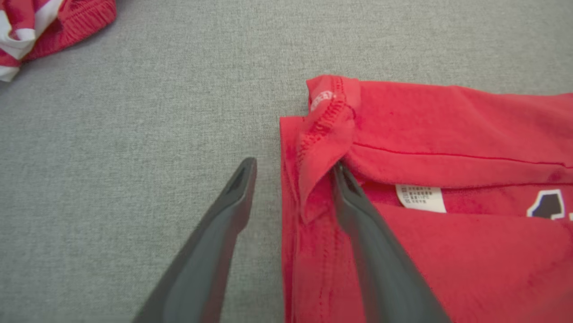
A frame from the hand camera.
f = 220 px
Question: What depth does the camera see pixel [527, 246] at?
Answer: Pixel [527, 246] sits about 11 cm away.

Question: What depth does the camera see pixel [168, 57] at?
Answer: Pixel [168, 57] sits about 15 cm away.

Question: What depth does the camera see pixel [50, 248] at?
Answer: Pixel [50, 248] sits about 12 cm away.

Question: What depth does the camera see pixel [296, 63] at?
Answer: Pixel [296, 63] sits about 15 cm away.

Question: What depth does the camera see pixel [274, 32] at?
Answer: Pixel [274, 32] sits about 16 cm away.

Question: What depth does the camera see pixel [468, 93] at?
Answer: Pixel [468, 93] sits about 12 cm away.

